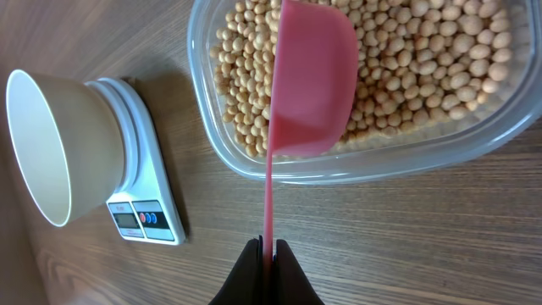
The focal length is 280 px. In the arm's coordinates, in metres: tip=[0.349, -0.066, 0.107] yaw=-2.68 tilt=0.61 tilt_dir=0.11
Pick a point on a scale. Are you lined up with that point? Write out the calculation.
Scale: pixel (140, 202)
Going straight down, the gripper lands at: (363, 170)
Gap right in the picture ≈ -0.266 m
Gap up in the picture ≈ -0.086 m
Picture right, in the arm's axes = (cos(yaw), sin(yaw)) = (cos(-2.68), sin(-2.68)) = (-0.895, -0.445)
Picture up, in the arm's axes = (-sin(yaw), cos(yaw)) = (0.445, -0.895)
Move = gap right × picture right + gap up × picture up = -0.266 × (-0.895, -0.445) + (-0.086) × (0.445, -0.895) = (0.200, 0.195) m
Target = tip + move = (0.349, -0.066) + (0.200, 0.195) = (0.549, 0.129) m
Distance to move = √(0.200² + 0.195²) = 0.279 m
Lined up (within 0.02 m)? 0.279 ≥ 0.02, so no
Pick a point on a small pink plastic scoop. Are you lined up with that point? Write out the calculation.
Small pink plastic scoop: pixel (315, 76)
Going straight down, the gripper lands at: (363, 170)
Gap right in the picture ≈ 0.000 m
Gap up in the picture ≈ 0.059 m
Picture right, in the arm's axes = (cos(yaw), sin(yaw)) = (cos(-2.68), sin(-2.68)) = (-0.895, -0.445)
Picture up, in the arm's axes = (-sin(yaw), cos(yaw)) = (0.445, -0.895)
Move = gap right × picture right + gap up × picture up = 0.000 × (-0.895, -0.445) + 0.059 × (0.445, -0.895) = (0.026, -0.053) m
Target = tip + move = (0.349, -0.066) + (0.026, -0.053) = (0.375, -0.119) m
Distance to move = √(0.026² + (-0.053)²) = 0.059 m
Lined up (within 0.02 m)? 0.059 ≥ 0.02, so no
